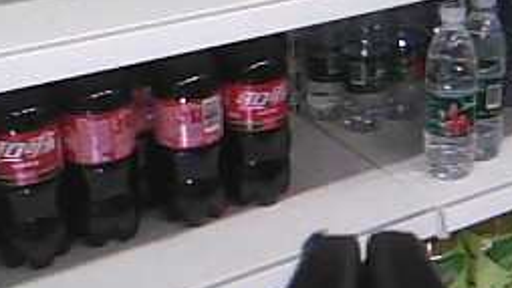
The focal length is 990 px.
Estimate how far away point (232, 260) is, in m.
1.069
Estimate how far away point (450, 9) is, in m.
1.152
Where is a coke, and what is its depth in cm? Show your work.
Position in the image: (254, 67)
Edges: (226, 122), (287, 120)
Apparent size = sqrt((287 - 226)^2 + (122 - 120)^2) = 61 px
Actual size ≈ 6.9 cm
Distance = focal length * actual size / apparent size = 990 * 6.9 / 61 = 112.0 cm
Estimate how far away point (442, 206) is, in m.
1.179
